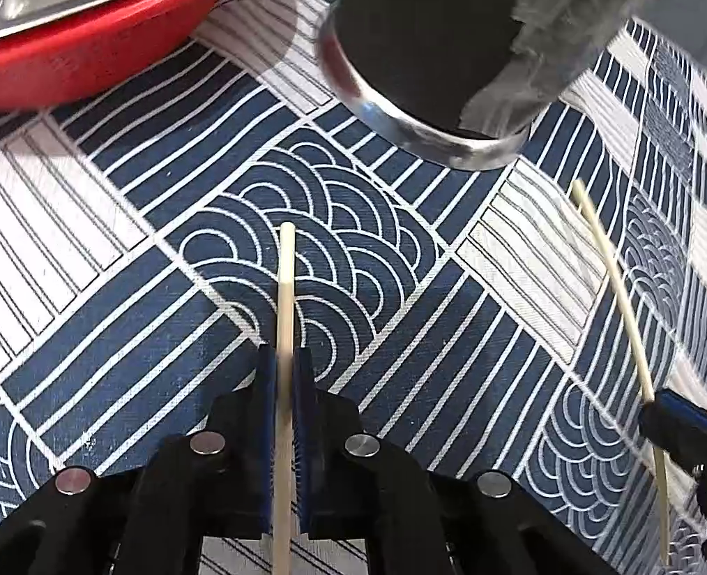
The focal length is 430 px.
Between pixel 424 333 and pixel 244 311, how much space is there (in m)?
0.06

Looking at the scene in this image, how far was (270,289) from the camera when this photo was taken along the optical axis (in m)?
0.14

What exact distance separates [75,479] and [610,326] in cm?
21.2

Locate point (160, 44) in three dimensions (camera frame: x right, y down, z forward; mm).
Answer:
(-63, -83, 118)

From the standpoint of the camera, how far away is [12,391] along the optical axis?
98 mm

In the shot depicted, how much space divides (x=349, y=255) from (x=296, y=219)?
0.02m

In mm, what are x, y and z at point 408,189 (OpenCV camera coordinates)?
(22, -37, 163)

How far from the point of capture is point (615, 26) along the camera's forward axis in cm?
10.7

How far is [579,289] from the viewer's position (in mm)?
180

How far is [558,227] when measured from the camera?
18.6 centimetres

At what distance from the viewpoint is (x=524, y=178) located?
18.8 centimetres

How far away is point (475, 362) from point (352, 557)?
0.08 m

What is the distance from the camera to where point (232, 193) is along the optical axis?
0.14 meters

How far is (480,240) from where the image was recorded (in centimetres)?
16.7

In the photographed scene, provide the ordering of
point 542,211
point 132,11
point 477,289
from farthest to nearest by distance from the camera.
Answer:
point 542,211, point 477,289, point 132,11

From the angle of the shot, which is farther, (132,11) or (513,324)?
(513,324)

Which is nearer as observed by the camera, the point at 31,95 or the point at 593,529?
the point at 31,95

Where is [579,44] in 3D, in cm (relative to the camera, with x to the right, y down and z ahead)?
(7.9, -7.7, 11.2)

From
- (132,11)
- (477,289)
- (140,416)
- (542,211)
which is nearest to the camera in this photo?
(132,11)

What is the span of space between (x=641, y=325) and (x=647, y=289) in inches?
0.94

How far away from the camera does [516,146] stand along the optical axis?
18.5cm

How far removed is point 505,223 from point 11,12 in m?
0.24

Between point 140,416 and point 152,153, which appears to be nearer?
point 140,416
